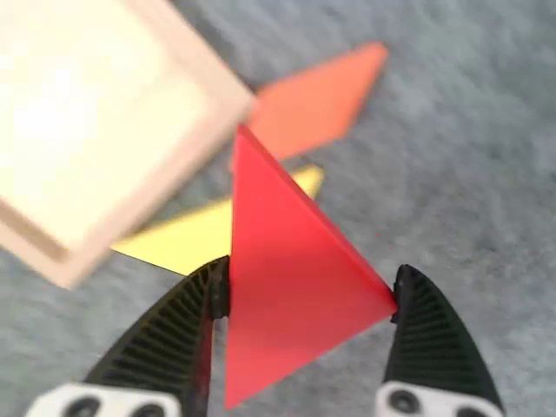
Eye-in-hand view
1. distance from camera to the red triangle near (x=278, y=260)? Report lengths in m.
around 0.111 m
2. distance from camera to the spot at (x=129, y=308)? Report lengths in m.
around 0.193 m
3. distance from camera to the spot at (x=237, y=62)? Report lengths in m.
around 0.155 m
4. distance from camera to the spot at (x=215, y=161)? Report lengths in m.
around 0.169 m
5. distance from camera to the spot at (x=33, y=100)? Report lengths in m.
around 0.155 m
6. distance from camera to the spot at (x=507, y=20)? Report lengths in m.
around 0.157 m
